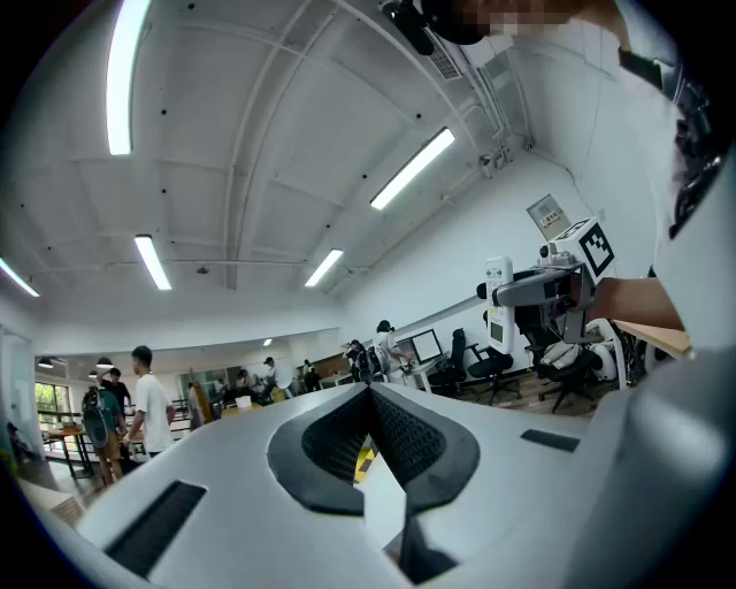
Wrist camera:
What distance is there between the point at column 222, row 222 and the point at column 414, row 223 in meters? Number only.
3.17
Depth reading at the point at column 336, row 146 in meters? Number only.
1.70
Is the point at column 414, row 268 at less than 2 m from the camera? Yes or no?
No.
which is nearer, the point at column 343, row 264 or the point at column 485, row 303
point at column 485, row 303
